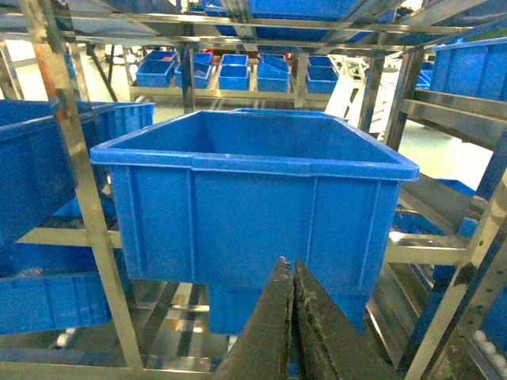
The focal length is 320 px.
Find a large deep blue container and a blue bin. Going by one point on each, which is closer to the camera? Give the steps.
Large deep blue container: at (37, 182), depth ≈ 52.4 cm
Blue bin: at (220, 191), depth ≈ 34.5 cm
Compare the depths: 34.5 < 52.4
Closer: blue bin
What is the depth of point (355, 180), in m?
0.332
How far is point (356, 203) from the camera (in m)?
0.344
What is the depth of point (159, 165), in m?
0.330
